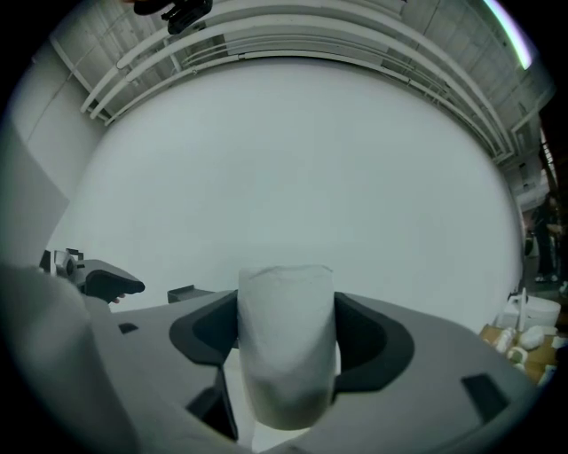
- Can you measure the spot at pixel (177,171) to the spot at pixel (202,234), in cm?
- Straight line: 25.4 cm.
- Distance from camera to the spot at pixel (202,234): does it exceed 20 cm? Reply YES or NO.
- YES
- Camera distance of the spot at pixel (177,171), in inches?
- It's roughly 13.9 in from the lens.
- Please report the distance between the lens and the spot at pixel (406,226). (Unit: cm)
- Close to 30.8 cm.
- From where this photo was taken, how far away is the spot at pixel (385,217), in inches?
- That's 12.4 in.
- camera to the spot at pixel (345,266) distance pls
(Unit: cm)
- Somewhere near 28.5 cm.
